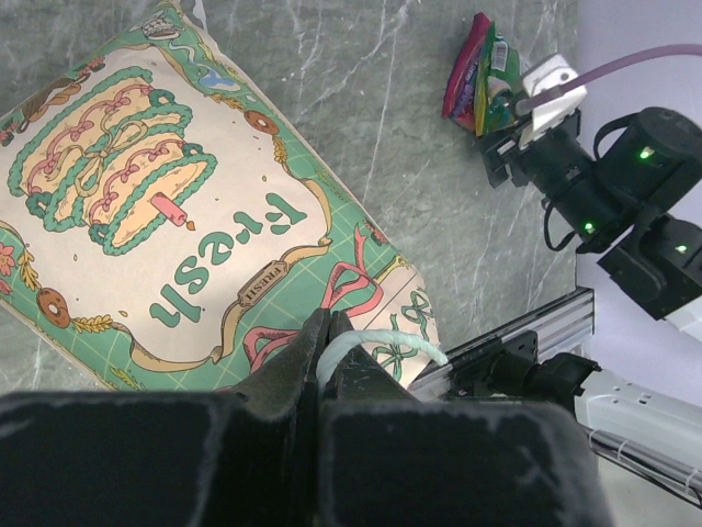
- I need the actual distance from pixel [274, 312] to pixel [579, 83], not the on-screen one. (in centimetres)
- Best guess: 34.7 centimetres.
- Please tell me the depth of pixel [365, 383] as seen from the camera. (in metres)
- Around 0.084 metres.
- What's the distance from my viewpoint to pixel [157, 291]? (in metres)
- Roughly 0.188 metres.
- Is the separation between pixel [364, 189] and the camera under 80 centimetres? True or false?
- true
